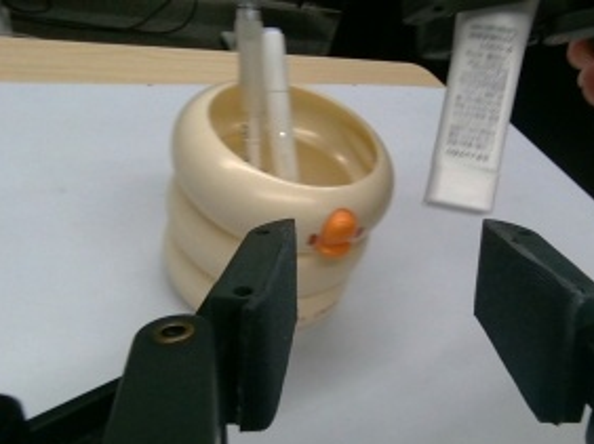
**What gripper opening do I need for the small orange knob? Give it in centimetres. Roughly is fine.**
about 2 centimetres

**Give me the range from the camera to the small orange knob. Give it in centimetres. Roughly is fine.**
about 18 centimetres

